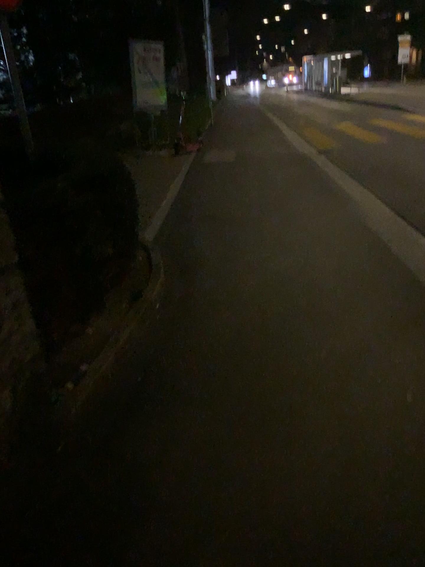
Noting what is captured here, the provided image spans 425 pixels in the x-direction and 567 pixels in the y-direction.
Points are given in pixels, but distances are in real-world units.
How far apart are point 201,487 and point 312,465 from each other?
1.48 ft

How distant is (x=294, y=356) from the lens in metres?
2.62

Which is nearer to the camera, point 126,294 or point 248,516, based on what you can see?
point 248,516

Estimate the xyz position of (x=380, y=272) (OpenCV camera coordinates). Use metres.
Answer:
(1.33, -0.04, 3.69)

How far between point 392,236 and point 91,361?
3.20 m

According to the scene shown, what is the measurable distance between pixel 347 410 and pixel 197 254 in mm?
2279

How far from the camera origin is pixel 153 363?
2596 mm

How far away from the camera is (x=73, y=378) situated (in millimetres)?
2352

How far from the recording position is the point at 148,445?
2.01 m

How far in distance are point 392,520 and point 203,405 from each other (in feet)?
3.06

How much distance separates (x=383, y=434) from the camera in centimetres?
201

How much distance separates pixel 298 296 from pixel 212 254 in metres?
1.09

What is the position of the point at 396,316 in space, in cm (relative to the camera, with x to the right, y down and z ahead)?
(118, 25, 301)

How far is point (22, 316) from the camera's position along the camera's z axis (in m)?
1.73

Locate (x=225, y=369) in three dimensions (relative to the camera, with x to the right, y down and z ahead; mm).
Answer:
(77, 497, 2521)

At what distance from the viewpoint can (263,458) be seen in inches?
75.3

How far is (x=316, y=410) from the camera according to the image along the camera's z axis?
2.18 meters

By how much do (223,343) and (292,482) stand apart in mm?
1091

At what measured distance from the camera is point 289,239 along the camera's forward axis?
4477 mm
